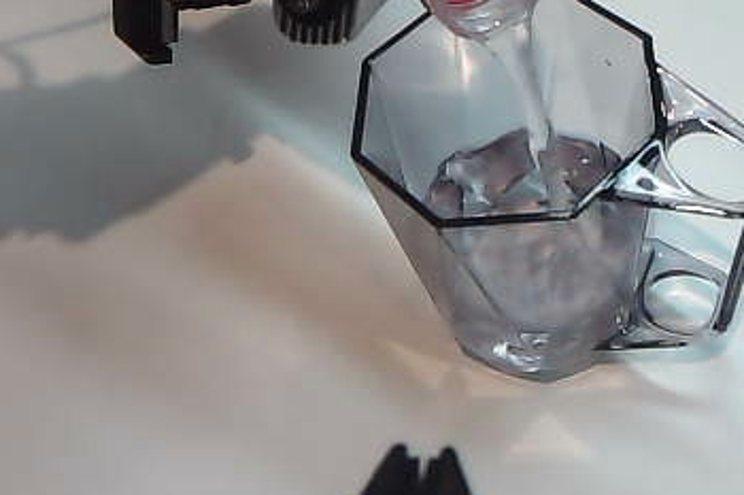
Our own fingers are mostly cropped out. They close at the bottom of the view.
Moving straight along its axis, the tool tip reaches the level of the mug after 12.7 centimetres.
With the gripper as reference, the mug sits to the right.
